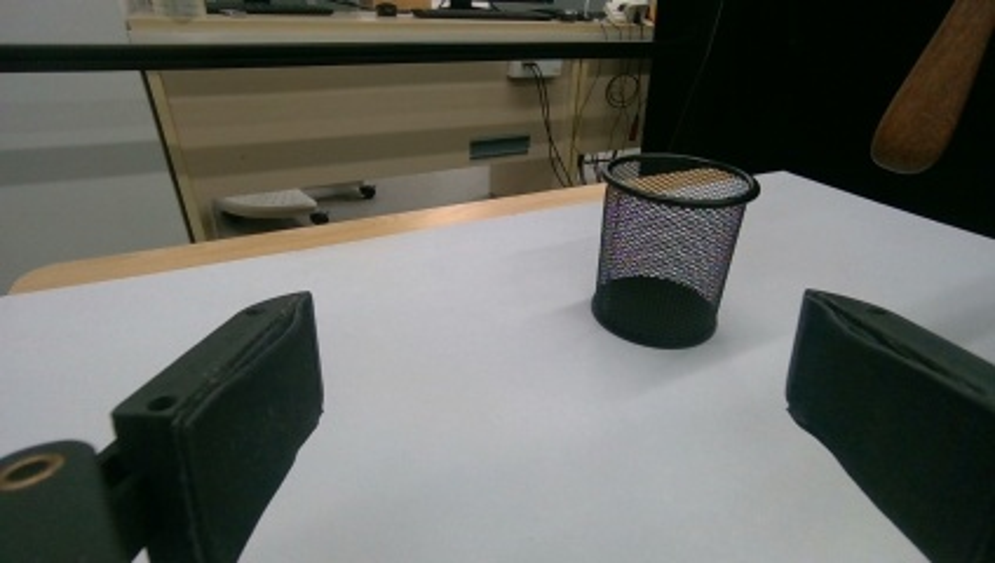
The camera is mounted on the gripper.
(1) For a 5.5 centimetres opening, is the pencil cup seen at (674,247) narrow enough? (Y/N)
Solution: N
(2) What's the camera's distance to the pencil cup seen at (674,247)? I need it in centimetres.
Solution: Roughly 28 centimetres from the viewpoint.
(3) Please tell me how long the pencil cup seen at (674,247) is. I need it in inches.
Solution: It comes to about 5 inches.
